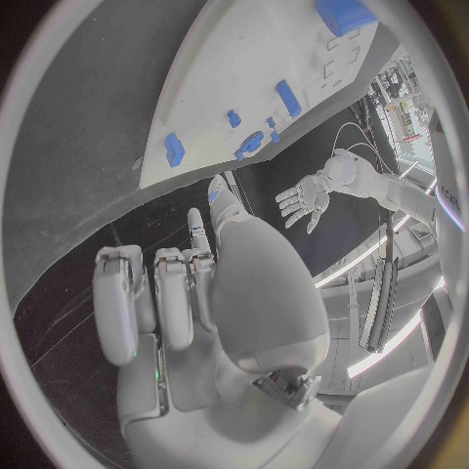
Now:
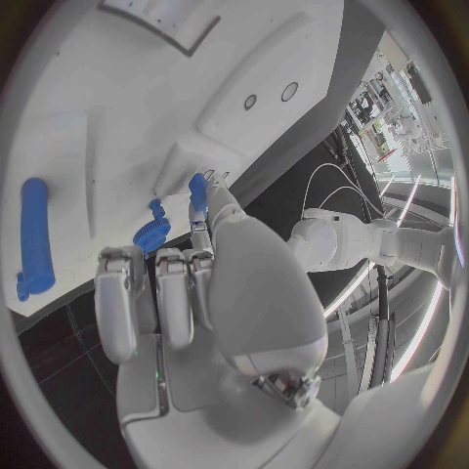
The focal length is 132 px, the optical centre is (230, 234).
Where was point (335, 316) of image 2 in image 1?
[345, 281]
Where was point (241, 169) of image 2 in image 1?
[302, 113]
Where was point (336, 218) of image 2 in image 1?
[356, 158]
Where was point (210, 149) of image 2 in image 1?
[302, 97]
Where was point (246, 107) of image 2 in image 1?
[321, 84]
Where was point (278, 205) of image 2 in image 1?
[307, 155]
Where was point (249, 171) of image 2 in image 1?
[303, 116]
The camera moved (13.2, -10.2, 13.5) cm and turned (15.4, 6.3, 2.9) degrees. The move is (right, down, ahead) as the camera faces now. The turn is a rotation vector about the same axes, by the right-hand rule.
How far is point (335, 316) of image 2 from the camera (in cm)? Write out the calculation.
In image 1: (345, 281)
Lens distortion: too large to triangulate
Estimated depth ~ 220.6 cm
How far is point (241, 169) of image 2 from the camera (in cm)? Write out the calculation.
In image 1: (302, 113)
Lens distortion: too large to triangulate
Estimated depth ~ 22.0 cm
